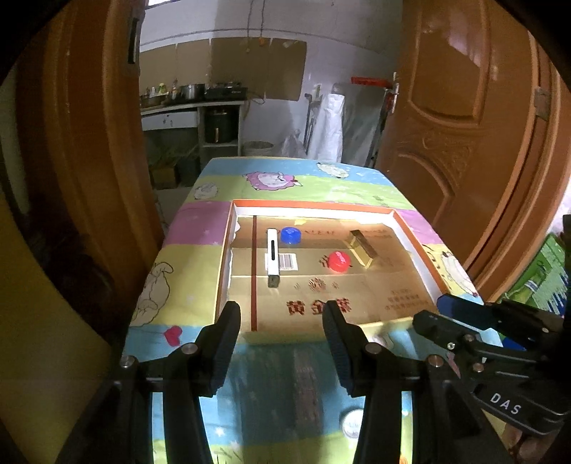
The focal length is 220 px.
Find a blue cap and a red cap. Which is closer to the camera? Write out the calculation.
Blue cap: at (290, 236), depth ≈ 31.2 cm
Red cap: at (339, 261), depth ≈ 27.9 cm
Comparison: 27.9 < 31.2
Answer: red cap
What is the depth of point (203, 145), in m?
1.543
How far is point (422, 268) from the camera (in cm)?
29.6
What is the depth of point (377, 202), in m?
0.464
